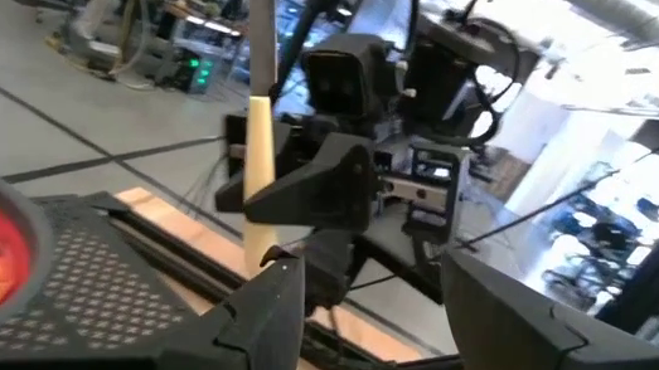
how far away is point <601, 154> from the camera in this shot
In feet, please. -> 15.2 ft from the camera.
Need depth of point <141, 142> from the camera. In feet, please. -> Approximately 10.1 ft.
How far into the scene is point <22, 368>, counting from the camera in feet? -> I'd say 0.1 ft.
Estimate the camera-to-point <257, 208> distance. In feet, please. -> Depth: 0.7 ft.
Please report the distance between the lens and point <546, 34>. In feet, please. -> That's 14.6 ft.
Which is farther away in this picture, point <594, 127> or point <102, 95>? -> My answer is point <594, 127>.
